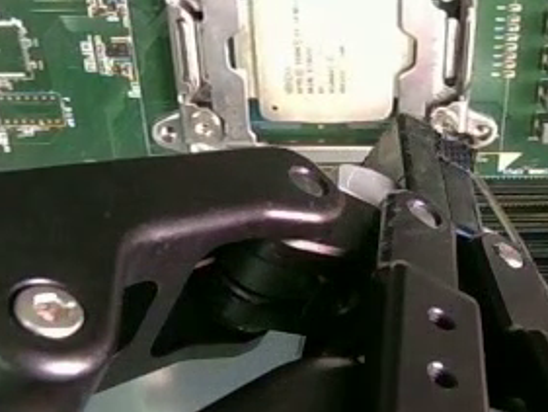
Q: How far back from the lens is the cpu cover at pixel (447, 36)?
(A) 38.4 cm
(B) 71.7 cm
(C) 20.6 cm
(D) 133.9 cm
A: C
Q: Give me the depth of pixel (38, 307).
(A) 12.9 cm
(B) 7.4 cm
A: B
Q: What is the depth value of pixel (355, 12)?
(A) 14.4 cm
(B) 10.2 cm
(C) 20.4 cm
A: C
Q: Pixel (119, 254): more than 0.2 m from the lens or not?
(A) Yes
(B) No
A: B
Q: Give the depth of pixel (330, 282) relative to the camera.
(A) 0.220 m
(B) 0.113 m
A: B
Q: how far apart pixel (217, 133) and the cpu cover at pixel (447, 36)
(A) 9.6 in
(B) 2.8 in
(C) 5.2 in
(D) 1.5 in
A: B
